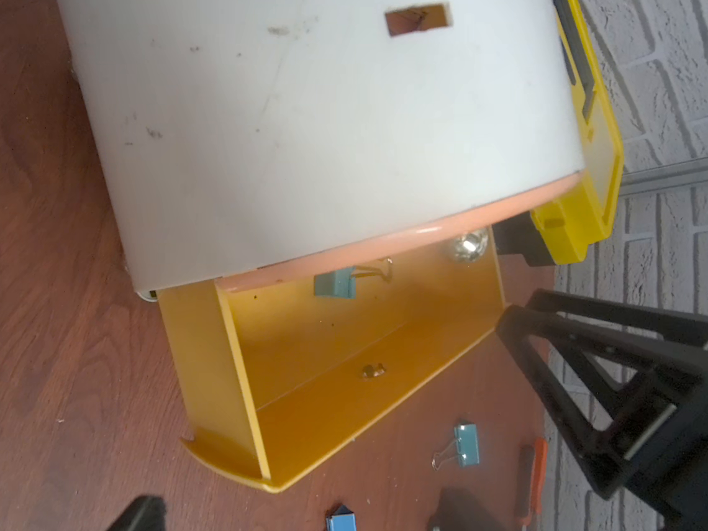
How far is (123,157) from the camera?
0.551 ft

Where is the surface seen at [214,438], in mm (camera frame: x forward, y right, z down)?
(187, -65, 75)

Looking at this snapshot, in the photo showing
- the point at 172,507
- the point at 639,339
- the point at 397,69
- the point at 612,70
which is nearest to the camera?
the point at 397,69

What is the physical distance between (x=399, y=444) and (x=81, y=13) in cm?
46.3

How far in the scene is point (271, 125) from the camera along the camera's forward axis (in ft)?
0.431

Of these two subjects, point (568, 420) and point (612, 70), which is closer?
point (568, 420)

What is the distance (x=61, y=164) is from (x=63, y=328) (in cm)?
10.1

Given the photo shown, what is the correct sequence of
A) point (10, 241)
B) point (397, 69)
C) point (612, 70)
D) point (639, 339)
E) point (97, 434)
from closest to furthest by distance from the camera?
point (397, 69)
point (639, 339)
point (10, 241)
point (97, 434)
point (612, 70)

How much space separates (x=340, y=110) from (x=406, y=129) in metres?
0.021

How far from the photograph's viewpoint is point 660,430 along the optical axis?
0.603ft

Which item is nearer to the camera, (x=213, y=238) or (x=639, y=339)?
(x=213, y=238)

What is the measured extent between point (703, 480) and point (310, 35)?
0.685 ft

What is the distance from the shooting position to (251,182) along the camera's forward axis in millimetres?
135

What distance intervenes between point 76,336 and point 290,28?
0.781ft

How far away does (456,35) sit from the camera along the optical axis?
0.459ft

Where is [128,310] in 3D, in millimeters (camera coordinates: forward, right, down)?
(282, -162, 30)

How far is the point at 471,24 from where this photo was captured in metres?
0.143

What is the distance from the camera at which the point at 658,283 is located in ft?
2.534

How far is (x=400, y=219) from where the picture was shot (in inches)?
5.29

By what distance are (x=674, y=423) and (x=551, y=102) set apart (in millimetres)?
129

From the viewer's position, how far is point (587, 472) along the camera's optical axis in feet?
0.660

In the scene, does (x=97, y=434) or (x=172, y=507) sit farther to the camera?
(x=172, y=507)

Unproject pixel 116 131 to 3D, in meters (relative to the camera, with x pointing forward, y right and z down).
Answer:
(0.166, -0.101, -0.053)
